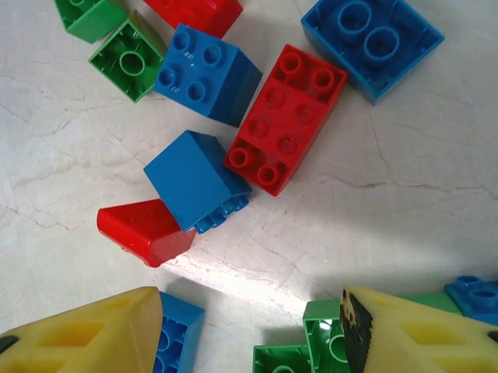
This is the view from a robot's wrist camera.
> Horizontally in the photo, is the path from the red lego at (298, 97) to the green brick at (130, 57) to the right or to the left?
left
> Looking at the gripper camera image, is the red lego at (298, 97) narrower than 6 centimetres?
yes
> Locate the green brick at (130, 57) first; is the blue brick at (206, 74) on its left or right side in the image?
right
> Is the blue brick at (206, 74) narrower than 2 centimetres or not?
no
